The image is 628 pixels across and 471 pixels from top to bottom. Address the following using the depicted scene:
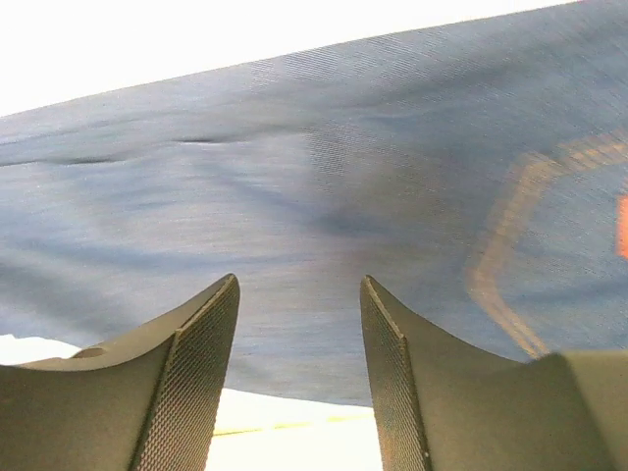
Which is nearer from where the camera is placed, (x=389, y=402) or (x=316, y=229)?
(x=389, y=402)

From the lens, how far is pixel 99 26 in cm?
18.7

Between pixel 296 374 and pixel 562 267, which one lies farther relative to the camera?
pixel 296 374

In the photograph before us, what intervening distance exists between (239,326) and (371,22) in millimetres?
212

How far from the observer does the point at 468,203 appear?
0.614 feet

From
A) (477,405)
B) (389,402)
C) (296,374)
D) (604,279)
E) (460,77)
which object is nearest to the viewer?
(477,405)

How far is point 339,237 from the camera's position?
216 mm

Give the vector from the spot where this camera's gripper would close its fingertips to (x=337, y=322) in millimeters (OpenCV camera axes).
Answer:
(22, 40, 118)

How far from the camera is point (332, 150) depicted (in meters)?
0.194

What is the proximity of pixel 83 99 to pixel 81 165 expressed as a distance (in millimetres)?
41

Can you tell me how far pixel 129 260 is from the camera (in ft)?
0.820

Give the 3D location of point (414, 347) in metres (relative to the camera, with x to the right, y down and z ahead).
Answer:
(0.021, 0.022, 0.080)

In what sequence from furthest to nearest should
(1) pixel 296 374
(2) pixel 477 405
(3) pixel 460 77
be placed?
(1) pixel 296 374
(3) pixel 460 77
(2) pixel 477 405

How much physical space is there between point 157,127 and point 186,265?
8.5 cm

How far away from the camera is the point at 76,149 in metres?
0.227

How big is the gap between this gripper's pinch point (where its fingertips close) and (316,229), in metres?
0.072

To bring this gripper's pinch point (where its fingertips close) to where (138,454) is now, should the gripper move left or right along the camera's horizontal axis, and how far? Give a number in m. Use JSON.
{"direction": "left", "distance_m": 0.027}

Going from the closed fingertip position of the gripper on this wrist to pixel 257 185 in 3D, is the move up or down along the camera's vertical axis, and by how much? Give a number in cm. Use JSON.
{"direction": "up", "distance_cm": 4.7}

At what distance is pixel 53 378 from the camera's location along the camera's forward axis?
4.5 centimetres

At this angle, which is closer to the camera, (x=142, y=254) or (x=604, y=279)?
(x=604, y=279)

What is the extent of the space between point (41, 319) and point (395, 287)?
292 mm

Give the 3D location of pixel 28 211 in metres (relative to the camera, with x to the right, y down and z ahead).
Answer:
(-0.190, -0.020, 0.253)

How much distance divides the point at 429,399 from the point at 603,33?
160mm

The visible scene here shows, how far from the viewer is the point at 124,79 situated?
200mm

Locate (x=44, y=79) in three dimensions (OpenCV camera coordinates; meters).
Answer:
(-0.147, -0.088, 0.207)

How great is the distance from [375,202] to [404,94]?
0.054 meters

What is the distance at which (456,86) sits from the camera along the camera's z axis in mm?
164
